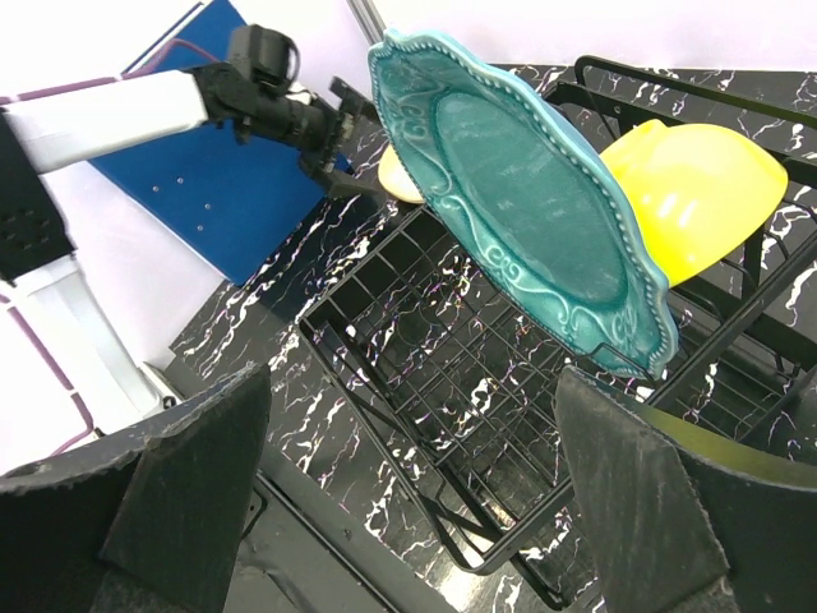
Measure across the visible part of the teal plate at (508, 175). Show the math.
Physical span ~ 17.3 cm
Edges: (386, 33), (668, 359)
Apparent span = sqrt((668 - 386)**2 + (359 - 33)**2) = 431 px
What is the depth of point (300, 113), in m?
0.625
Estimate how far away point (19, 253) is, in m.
0.401
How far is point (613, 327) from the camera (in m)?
0.247
